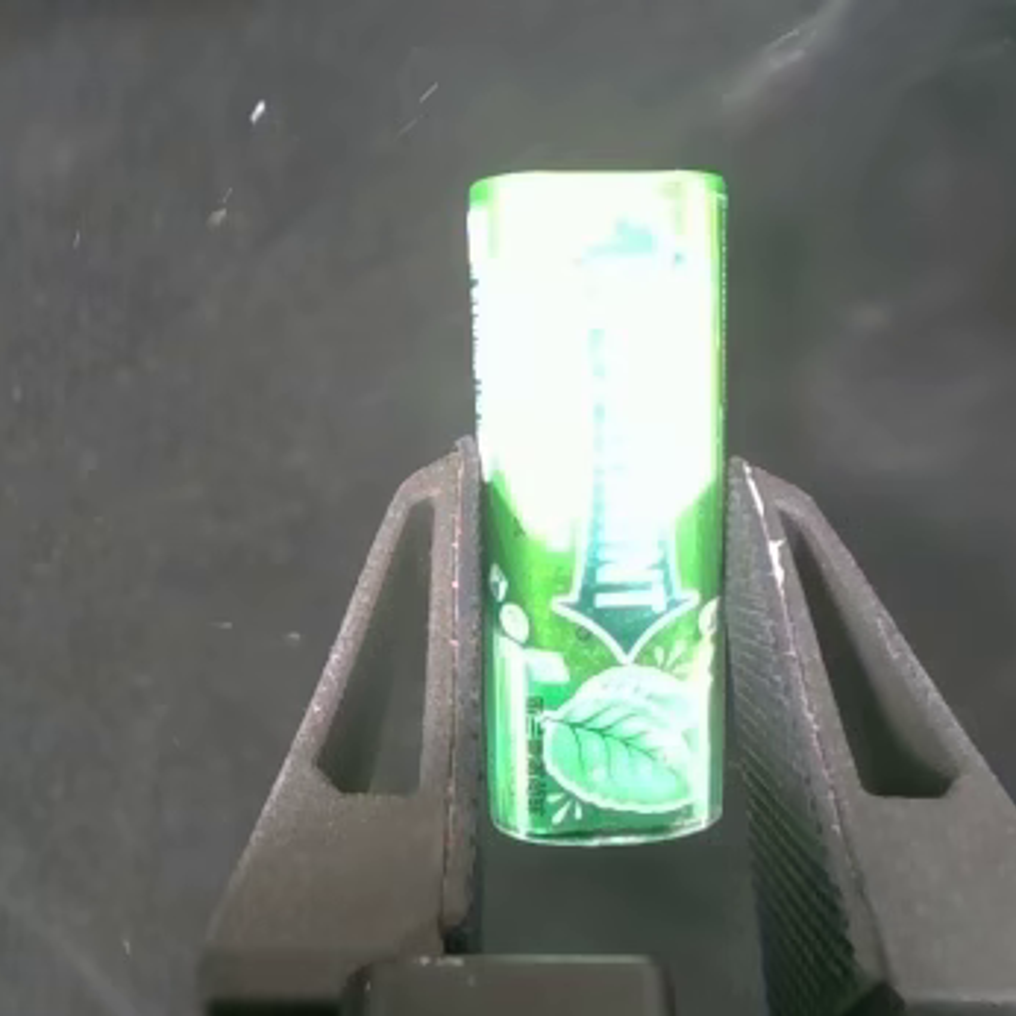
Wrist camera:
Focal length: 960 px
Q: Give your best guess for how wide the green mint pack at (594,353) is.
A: About 27 millimeters.
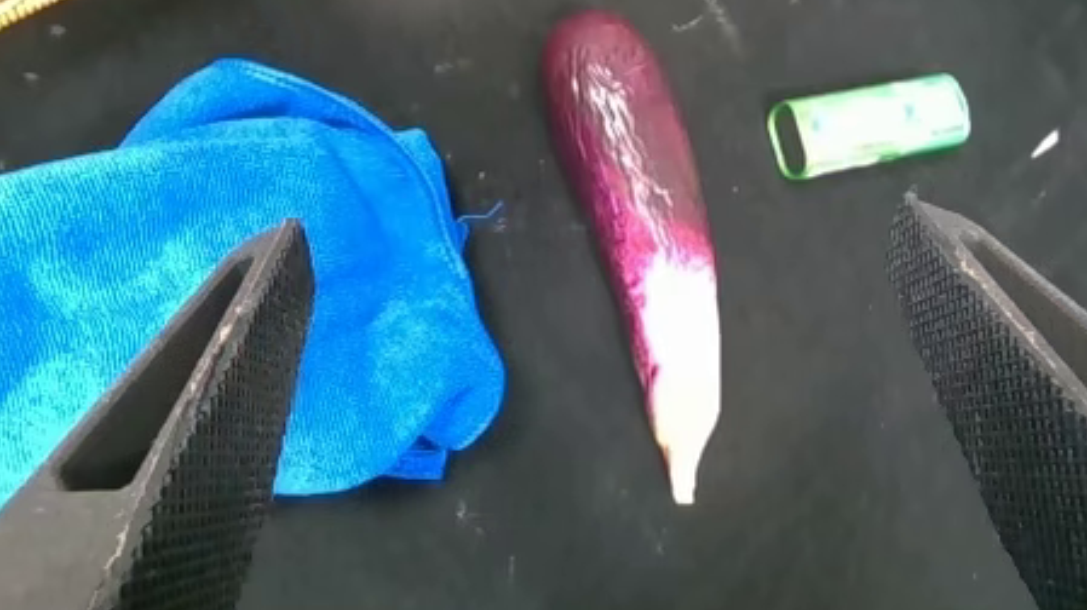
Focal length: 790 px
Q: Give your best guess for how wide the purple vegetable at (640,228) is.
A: About 35 millimeters.
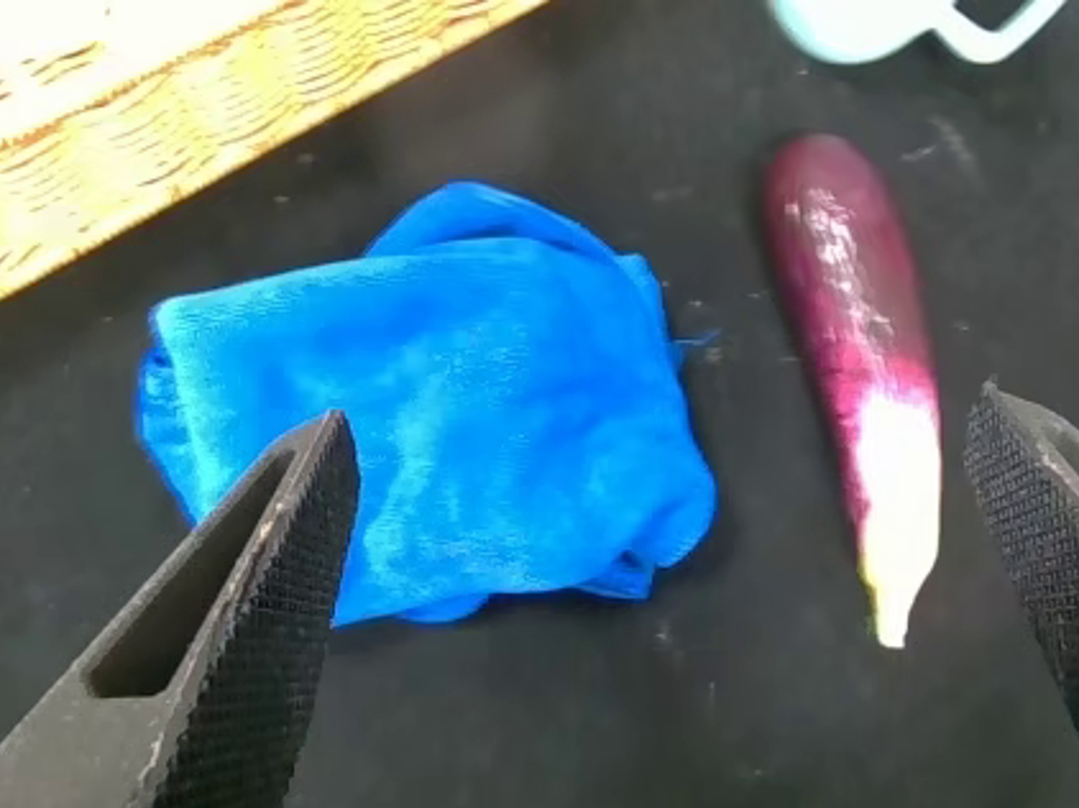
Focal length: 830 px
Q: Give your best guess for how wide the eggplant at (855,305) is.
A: About 35 millimeters.
